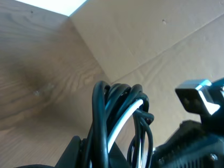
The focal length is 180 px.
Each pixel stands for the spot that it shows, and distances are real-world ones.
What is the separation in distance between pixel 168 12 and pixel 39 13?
0.546 meters

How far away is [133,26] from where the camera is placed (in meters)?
0.841

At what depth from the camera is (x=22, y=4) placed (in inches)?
22.45

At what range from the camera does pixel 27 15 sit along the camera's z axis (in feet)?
1.820

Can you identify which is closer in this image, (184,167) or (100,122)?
(100,122)

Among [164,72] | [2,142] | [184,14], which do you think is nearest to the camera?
[2,142]

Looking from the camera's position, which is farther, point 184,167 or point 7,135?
point 7,135

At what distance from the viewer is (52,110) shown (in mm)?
422

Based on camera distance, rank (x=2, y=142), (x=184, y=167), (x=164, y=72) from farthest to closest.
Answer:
(x=164, y=72) → (x=2, y=142) → (x=184, y=167)

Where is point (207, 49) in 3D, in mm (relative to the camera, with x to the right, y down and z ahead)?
(411, -147, 800)

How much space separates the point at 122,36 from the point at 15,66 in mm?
579

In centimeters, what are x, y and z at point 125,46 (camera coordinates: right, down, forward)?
(6.1, -18.5, 87.1)

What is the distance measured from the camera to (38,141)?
1.108ft

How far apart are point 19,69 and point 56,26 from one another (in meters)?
0.376

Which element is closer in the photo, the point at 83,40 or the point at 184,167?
the point at 184,167

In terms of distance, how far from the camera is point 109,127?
0.092 m

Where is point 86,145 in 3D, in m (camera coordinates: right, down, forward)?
(-0.012, 0.028, 0.078)

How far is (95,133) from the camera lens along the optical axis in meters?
0.078

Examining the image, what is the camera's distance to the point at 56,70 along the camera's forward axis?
53.4cm

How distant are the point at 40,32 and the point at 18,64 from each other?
0.215 m

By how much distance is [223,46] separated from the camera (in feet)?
2.574

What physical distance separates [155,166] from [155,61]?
27.62 inches

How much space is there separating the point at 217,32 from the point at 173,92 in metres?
0.312
